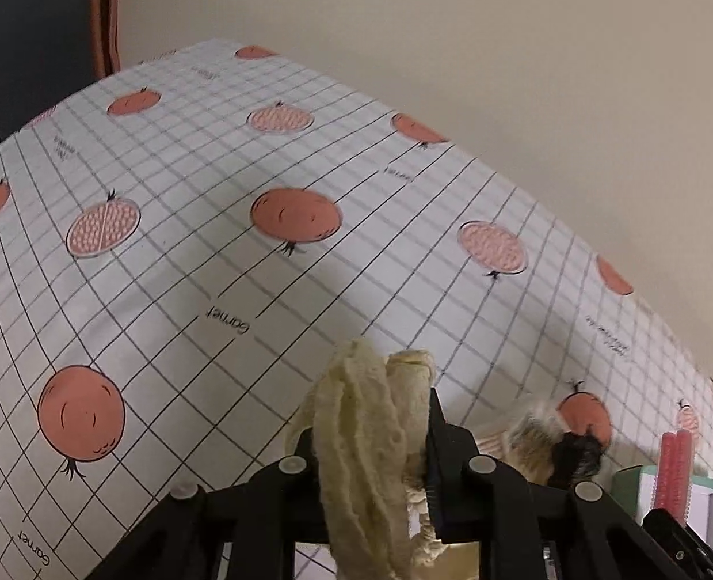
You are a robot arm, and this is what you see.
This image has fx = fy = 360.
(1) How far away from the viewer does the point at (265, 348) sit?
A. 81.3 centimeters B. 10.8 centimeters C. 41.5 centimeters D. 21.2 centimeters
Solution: D
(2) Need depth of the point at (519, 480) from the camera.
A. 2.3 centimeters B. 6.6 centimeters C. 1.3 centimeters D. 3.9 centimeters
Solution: B
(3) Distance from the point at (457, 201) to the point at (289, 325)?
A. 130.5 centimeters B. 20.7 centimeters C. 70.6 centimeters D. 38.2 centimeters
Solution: B
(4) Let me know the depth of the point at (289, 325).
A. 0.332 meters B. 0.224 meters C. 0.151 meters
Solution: B
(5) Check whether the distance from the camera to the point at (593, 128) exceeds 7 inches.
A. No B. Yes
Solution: B
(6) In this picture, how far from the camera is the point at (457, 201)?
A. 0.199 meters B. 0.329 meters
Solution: B
